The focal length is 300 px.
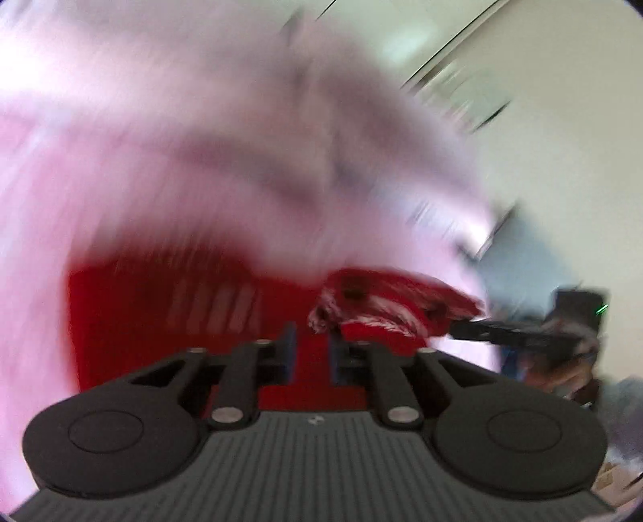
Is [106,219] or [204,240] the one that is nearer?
[106,219]

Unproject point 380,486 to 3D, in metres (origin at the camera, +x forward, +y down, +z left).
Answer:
(0.040, 0.040, -0.012)

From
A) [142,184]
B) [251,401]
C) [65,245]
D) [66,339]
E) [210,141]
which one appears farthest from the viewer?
[210,141]

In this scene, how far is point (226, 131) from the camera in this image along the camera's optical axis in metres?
0.329

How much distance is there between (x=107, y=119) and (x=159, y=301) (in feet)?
0.722

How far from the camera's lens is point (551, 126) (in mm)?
1112

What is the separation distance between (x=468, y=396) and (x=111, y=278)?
0.733 ft

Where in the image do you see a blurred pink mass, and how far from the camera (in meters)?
(200, 160), 0.304 meters

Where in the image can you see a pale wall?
(563,160)

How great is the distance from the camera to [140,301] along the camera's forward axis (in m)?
0.190

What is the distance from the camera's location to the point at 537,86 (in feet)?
3.856

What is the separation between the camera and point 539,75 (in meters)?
1.163

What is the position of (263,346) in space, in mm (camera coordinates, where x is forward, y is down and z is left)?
(100, 30, 18)

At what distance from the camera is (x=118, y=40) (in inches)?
8.26

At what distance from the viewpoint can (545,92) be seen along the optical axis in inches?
44.57

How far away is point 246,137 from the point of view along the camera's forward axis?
344 mm

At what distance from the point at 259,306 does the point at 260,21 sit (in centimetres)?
40.4

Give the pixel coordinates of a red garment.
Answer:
[373, 304]

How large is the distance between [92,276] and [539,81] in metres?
2.107

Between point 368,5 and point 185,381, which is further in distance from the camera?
point 368,5
